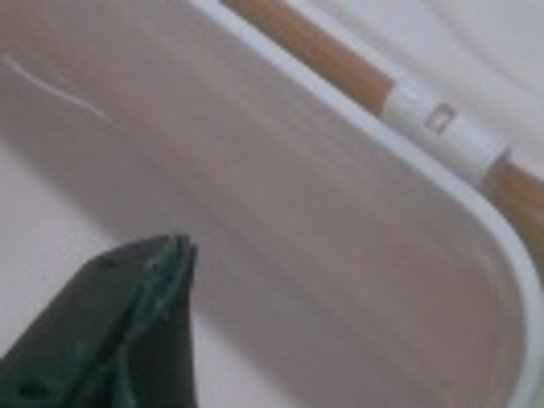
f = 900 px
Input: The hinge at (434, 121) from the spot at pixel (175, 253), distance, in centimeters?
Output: 7.3 cm
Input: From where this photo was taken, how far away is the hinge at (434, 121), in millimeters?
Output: 156 mm
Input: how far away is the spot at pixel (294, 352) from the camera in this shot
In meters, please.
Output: 0.255 m
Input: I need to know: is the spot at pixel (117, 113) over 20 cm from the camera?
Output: Yes
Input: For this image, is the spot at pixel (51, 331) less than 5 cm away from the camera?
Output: No
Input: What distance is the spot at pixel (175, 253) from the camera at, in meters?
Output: 0.097 m
